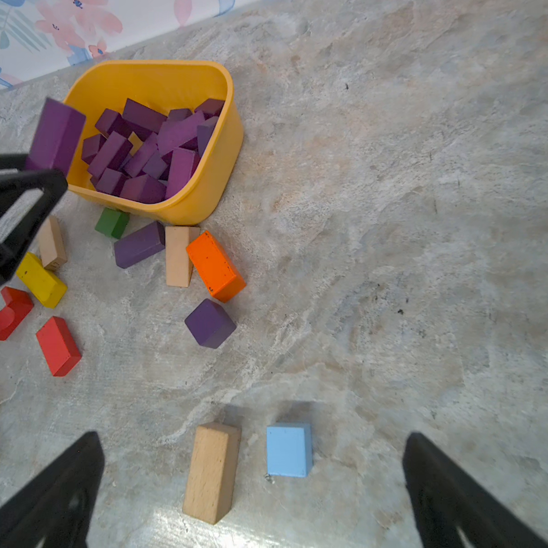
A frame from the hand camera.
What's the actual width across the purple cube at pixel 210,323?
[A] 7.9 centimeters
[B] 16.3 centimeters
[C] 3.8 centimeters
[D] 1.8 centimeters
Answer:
C
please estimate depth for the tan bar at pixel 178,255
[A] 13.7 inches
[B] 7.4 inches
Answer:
A
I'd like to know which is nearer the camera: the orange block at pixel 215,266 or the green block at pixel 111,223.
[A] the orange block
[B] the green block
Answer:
A
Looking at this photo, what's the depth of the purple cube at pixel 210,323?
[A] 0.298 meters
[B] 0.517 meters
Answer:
A
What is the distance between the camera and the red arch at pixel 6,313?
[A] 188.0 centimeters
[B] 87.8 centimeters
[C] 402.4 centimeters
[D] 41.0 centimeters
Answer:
D
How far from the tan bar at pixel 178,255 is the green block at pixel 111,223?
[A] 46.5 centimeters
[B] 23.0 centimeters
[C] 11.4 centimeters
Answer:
C
